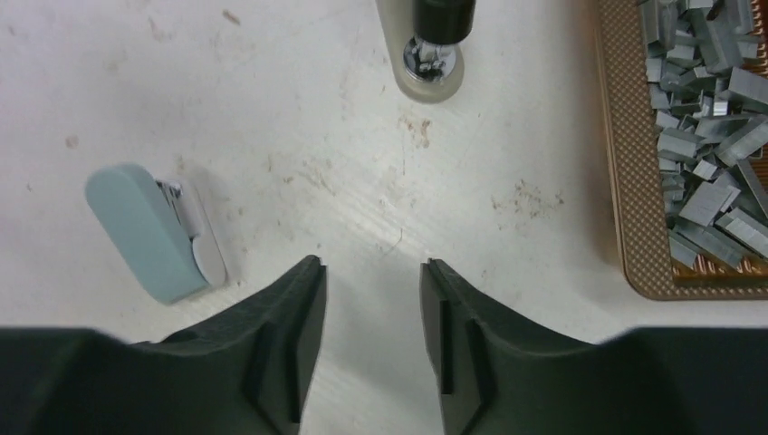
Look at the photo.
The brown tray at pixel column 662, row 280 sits 11.3 cm from the gripper's fingertips.
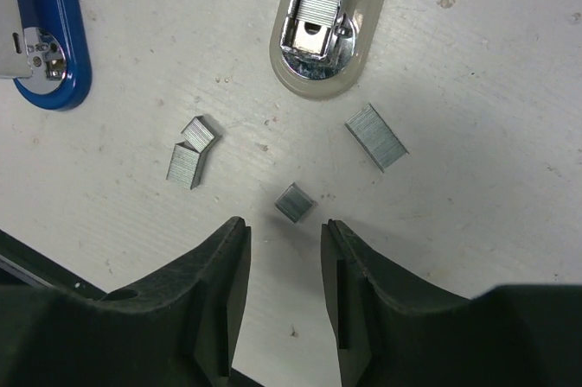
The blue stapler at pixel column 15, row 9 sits 13.5 cm from the gripper's fingertips.
